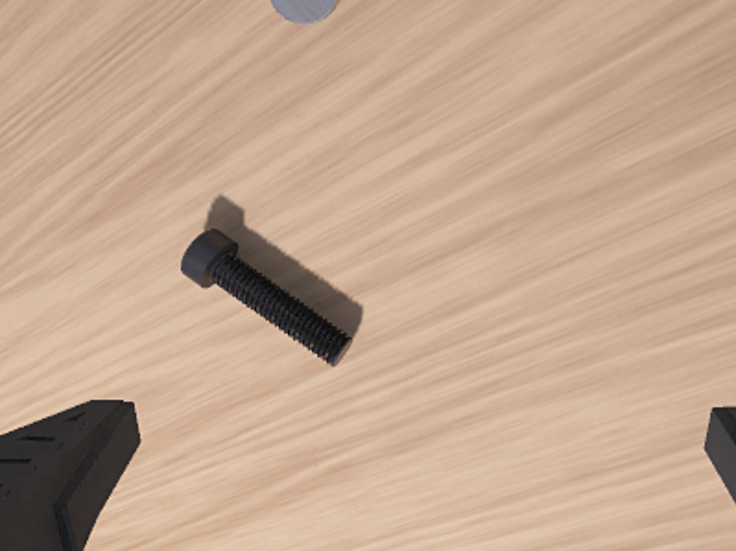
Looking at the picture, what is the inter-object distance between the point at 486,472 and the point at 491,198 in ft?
0.248

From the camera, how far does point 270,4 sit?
179mm

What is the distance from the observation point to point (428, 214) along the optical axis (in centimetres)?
17.8

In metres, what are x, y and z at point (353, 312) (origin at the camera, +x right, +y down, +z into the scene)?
(-0.004, 0.010, 0.194)

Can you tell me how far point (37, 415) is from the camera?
25.3 centimetres

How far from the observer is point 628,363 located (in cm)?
16.9

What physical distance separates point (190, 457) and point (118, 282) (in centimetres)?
6.0

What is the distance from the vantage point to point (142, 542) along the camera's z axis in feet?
0.824

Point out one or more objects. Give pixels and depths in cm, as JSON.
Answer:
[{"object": "bolt", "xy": [261, 295], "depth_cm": 19.0}]

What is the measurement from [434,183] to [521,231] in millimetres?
24

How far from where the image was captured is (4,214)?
233 mm

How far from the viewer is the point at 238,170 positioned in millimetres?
195

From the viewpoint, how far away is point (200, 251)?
0.190 metres

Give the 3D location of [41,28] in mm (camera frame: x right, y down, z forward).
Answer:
(-94, -71, 207)
